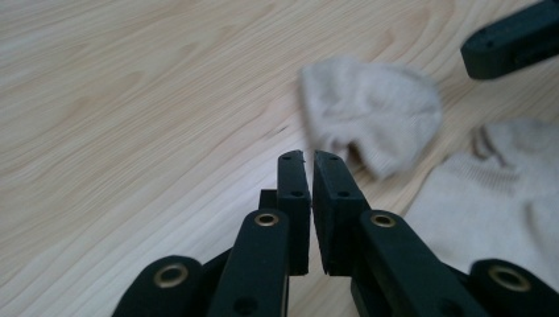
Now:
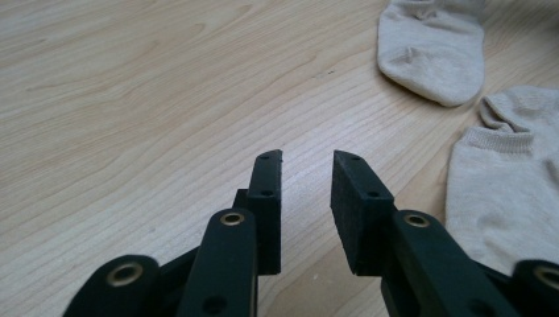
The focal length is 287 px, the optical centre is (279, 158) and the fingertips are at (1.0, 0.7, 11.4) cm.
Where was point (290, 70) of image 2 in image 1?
[236, 129]
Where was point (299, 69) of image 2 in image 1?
[246, 127]
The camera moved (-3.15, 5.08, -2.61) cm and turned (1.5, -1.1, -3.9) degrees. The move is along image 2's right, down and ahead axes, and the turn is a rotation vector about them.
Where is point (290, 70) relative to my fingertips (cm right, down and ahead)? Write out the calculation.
In image 1: (236, 129)
Lens distortion: small
Without the rotation = (236, 129) rotated by (-1.5, 1.1, 3.9) degrees = (244, 134)
Parallax in y = 134 - 70 = 64 px
Pixels from centre = 134 - 158 = -24 px
Depth = (focal length × move down - pixels from centre × move ahead) / parallax = (287 × 5.08 - (-24) × (-2.61)) / 64 = (1457.96 - 62.64) / 64 = 1395.32 / 64 = 21.8 cm
Right of the camera = (x - centre x) × depth / focal length = (290 - 279) × 21.8 / 287 = 0.8 cm
Down from the camera = (y - centre y) × depth / focal length = (70 - 158) × 21.8 / 287 = -6.7 cm
Offset = (right, down, depth) - fingertips = (0.8, -6.7, 21.8) - (1.0, 0.7, 11.4) = (-0.2, -7.4, 10.4) cm
Between the fingers? no
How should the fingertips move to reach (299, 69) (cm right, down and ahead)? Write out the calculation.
In image 1: (246, 127)
Lens distortion: small
Without the rotation = (246, 127) rotated by (-1.5, 1.1, 3.9) degrees = (254, 133)
Parallax in y = 133 - 69 = 64 px
Pixels from centre = 133 - 158 = -25 px
Depth = (focal length × move down - pixels from centre × move ahead) / parallax = (287 × 5.08 - (-25) × (-2.61)) / 64 = (1457.96 - 65.25) / 64 = 1392.71 / 64 = 21.8 cm
Right of the camera = (x - centre x) × depth / focal length = (299 - 279) × 21.8 / 287 = 1.5 cm
Down from the camera = (y - centre y) × depth / focal length = (69 - 158) × 21.8 / 287 = -6.8 cm
Offset = (right, down, depth) - fingertips = (1.5, -6.8, 21.8) - (1.0, 0.7, 11.4) = (0.5, -7.5, 10.4) cm
Between the fingers? no
